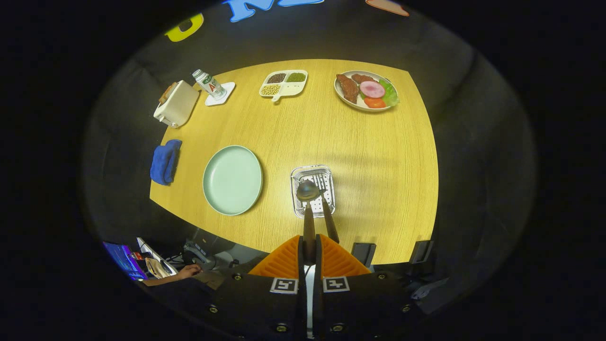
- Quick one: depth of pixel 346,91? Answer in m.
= 0.370
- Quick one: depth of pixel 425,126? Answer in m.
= 0.345
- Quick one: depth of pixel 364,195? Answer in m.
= 0.340
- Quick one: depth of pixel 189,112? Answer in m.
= 0.492
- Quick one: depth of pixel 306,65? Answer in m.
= 0.463
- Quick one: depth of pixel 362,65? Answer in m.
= 0.424
